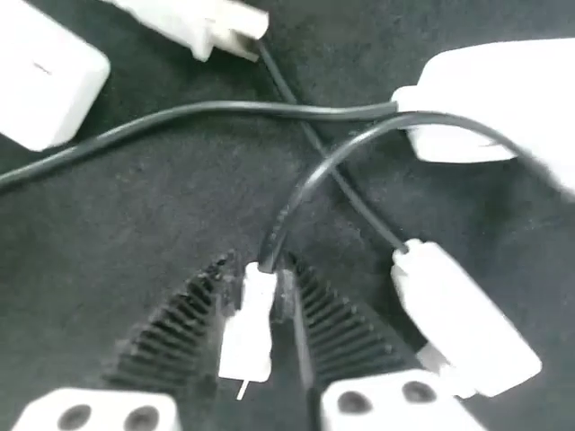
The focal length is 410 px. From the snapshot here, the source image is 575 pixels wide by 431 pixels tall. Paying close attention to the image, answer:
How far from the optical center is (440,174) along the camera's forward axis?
14.5 centimetres

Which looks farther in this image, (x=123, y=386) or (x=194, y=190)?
(x=194, y=190)

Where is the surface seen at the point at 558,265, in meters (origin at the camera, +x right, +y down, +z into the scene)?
(0.107, 0.022, 0.159)

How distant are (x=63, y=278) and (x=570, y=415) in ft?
0.741

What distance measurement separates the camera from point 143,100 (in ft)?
0.428

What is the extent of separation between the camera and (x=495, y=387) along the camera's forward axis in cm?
14.2

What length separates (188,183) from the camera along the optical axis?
0.461 feet

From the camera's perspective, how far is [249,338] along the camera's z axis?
127 millimetres

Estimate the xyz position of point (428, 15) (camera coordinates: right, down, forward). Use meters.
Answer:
(0.045, -0.060, 0.128)

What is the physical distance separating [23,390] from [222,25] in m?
0.159

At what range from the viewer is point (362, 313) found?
0.101 m

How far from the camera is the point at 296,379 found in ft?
0.556

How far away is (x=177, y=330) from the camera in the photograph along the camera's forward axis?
0.312 ft

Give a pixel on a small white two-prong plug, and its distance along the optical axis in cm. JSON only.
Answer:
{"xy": [247, 329], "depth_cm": 12.6}

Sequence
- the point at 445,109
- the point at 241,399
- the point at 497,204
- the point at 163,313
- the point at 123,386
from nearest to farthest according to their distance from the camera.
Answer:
the point at 123,386 → the point at 163,313 → the point at 445,109 → the point at 497,204 → the point at 241,399

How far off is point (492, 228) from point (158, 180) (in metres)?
0.122

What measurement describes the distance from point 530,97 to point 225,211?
0.331 feet

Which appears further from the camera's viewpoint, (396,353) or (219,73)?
(219,73)
